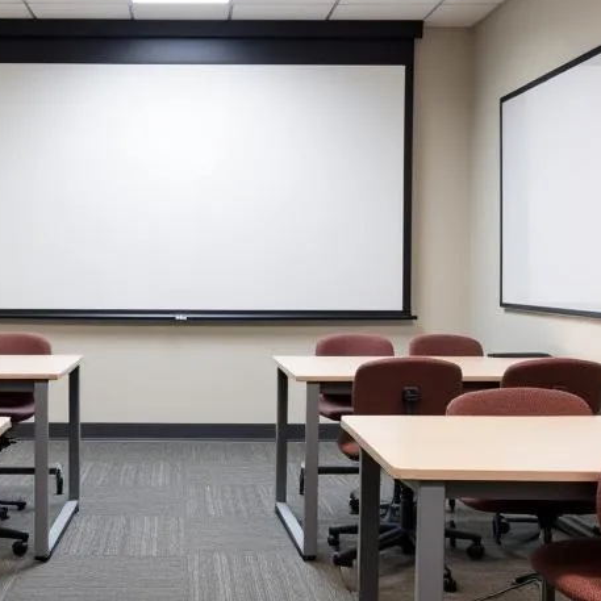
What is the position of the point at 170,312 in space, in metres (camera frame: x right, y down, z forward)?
(-0.89, 0.08, 6.27)

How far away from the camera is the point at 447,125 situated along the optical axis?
6593mm

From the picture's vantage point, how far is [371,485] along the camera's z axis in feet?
7.97

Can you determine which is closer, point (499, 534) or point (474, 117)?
point (499, 534)

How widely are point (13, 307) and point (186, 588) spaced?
338 centimetres

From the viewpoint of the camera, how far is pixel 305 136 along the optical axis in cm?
633

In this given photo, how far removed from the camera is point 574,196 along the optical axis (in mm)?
4932

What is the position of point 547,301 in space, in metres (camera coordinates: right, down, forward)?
(1.31, 0.02, 5.27)

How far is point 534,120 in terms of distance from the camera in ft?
17.9

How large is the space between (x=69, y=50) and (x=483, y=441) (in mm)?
4710

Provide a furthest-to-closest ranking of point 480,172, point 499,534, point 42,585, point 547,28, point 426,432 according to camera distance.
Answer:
1. point 480,172
2. point 547,28
3. point 499,534
4. point 42,585
5. point 426,432

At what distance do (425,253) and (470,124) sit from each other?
0.92m

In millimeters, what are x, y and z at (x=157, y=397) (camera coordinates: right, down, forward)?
(-982, 666, 6261)

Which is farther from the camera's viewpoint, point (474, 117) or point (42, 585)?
point (474, 117)

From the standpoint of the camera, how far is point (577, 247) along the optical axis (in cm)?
489

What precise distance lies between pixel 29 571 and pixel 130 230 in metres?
3.17

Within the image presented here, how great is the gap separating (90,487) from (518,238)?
2.86 m

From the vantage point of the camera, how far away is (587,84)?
4.80 m

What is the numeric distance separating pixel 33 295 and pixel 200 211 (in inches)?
49.9

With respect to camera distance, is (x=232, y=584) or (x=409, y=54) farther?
(x=409, y=54)

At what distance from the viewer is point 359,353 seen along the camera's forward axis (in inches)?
197

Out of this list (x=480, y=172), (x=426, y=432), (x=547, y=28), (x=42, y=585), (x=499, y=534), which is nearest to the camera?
(x=426, y=432)

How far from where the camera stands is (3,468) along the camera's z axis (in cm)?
425
